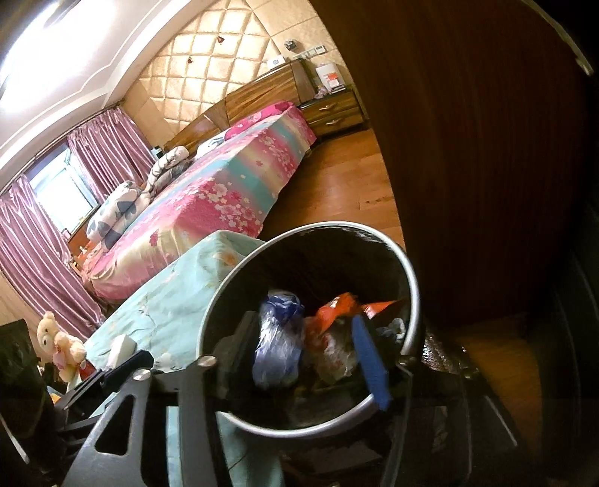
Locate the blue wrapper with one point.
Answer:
[277,348]

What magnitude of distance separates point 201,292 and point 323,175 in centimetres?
131.1

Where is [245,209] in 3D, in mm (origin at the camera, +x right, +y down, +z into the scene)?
(-252, -213, 935)

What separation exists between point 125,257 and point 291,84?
6.120ft

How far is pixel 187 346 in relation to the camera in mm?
239

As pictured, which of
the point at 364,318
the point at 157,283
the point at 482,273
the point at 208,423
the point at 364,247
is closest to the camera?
the point at 208,423

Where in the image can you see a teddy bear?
(60, 341)

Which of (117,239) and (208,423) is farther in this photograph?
(117,239)

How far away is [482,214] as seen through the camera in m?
0.26

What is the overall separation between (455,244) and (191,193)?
0.86 m

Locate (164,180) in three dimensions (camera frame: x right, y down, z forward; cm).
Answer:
(-122.6, -69.7, 166.6)

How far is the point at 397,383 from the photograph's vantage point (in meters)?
0.07

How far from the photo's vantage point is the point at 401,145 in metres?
0.23

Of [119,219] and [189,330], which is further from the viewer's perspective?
[119,219]

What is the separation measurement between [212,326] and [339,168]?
55.92 inches

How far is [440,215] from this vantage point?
0.28m

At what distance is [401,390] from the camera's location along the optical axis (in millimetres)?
66

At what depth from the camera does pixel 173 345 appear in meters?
0.25

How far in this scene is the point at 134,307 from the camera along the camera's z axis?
0.39 meters

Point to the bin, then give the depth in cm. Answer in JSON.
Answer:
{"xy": [407, 270], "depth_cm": 14.0}
